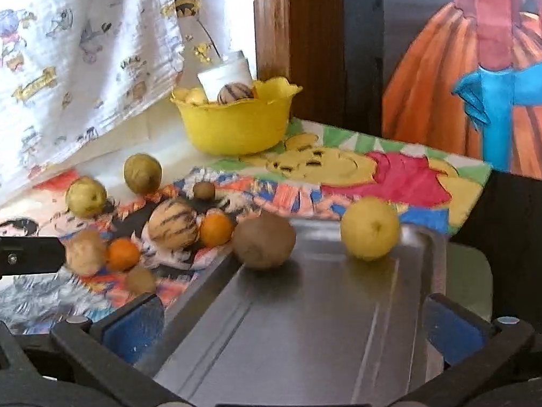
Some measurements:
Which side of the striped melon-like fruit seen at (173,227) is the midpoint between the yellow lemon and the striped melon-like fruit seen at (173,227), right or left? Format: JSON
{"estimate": "right"}
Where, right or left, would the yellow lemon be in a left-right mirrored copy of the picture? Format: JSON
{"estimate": "left"}
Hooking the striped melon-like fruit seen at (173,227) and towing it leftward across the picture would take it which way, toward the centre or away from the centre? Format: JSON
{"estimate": "away from the centre"}
